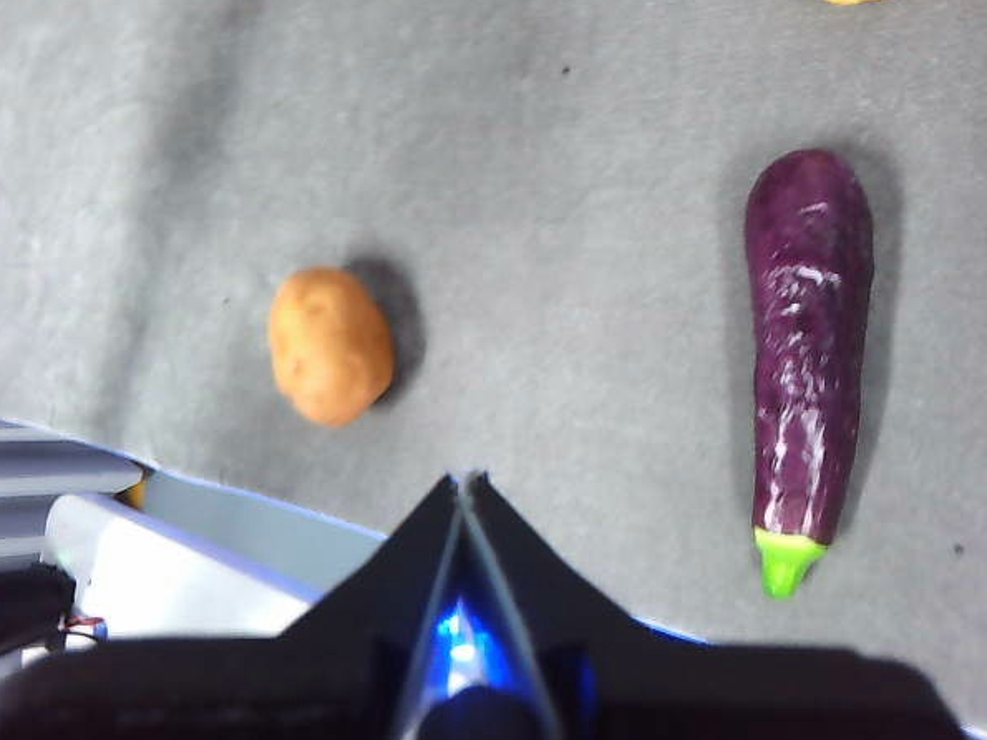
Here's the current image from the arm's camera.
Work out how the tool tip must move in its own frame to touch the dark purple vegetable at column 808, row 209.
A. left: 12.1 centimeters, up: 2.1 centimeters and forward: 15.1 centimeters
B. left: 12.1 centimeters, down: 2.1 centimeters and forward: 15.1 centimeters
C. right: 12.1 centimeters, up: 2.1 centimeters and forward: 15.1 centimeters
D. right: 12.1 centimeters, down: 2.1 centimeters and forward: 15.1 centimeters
C
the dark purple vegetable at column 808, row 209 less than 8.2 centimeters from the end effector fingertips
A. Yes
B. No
B
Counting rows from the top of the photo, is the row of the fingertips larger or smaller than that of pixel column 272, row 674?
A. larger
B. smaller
B
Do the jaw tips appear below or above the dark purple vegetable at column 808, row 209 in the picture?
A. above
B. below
B
